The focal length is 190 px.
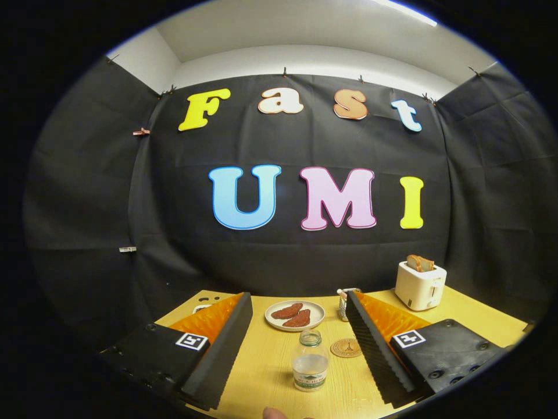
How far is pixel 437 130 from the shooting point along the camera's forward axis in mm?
808

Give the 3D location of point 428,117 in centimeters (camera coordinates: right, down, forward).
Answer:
(95.2, -72.9, 81.8)

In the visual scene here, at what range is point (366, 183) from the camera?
30.65 inches

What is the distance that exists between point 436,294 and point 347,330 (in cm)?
33.5

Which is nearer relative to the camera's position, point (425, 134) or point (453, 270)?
point (453, 270)

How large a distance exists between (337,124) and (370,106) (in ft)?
0.95

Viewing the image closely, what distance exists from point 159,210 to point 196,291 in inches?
18.59

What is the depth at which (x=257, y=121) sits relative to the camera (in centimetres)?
81.9

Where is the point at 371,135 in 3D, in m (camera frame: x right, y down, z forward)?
(0.452, -0.437, 0.809)

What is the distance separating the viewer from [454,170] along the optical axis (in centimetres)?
75.0

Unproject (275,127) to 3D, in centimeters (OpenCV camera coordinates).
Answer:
(-2.5, -43.9, 81.4)

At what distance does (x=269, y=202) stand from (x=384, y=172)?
55.9cm

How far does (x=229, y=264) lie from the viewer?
764mm

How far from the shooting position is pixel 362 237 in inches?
29.99

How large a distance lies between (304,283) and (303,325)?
0.29 m

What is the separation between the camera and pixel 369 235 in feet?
2.50

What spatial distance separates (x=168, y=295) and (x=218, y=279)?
0.34 m

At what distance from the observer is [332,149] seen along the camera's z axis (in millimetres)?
799

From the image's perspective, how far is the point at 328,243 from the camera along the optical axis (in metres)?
0.76
